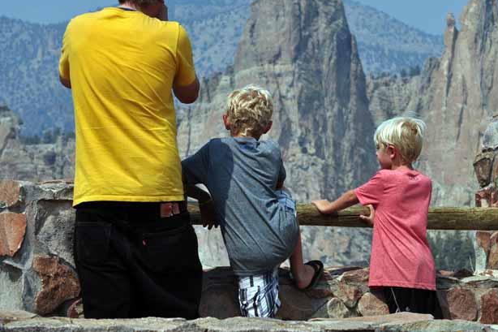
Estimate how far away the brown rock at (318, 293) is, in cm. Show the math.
Endpoints: (305, 293), (332, 294)
Actual size ≈ 13.0 cm
Size in the image = sqrt((332 - 305)^2 + (294 - 293)^2) = 27 px
Focal length ≈ 2090 px
Distance from the camera = focal length * actual size / size in the image = 2090 * 13.0 / 27 = 1006.3 cm
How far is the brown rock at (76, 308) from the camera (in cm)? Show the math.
Endpoints: (77, 299), (77, 318)
Actual size ≈ 8.1 cm
Size in the image = 318 - 299 = 19 px
Distance from the camera = focal length * actual size / size in the image = 2090 * 8.1 / 19 = 891.0 cm
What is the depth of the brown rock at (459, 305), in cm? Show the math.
Endpoints: (441, 302), (476, 302)
Actual size ≈ 17.1 cm
Size in the image = 476 - 441 = 35 px
Distance from the camera = focal length * actual size / size in the image = 2090 * 17.1 / 35 = 1021.1 cm
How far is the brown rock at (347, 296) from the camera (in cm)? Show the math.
Endpoints: (334, 293), (363, 293)
Actual size ≈ 13.6 cm
Size in the image = 363 - 334 = 29 px
Distance from the camera = focal length * actual size / size in the image = 2090 * 13.6 / 29 = 980.1 cm
